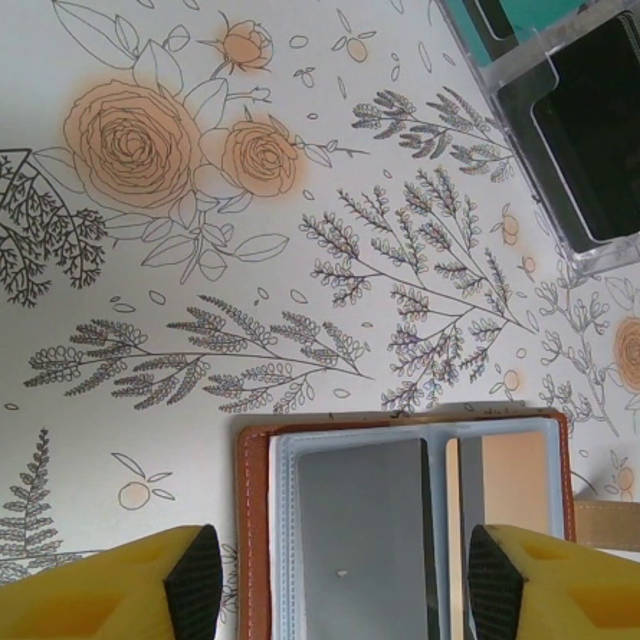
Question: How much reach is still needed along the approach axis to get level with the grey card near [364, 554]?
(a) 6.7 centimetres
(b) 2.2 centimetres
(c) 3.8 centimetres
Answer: (a) 6.7 centimetres

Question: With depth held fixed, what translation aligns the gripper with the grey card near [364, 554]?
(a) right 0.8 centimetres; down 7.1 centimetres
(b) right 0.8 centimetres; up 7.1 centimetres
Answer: (a) right 0.8 centimetres; down 7.1 centimetres

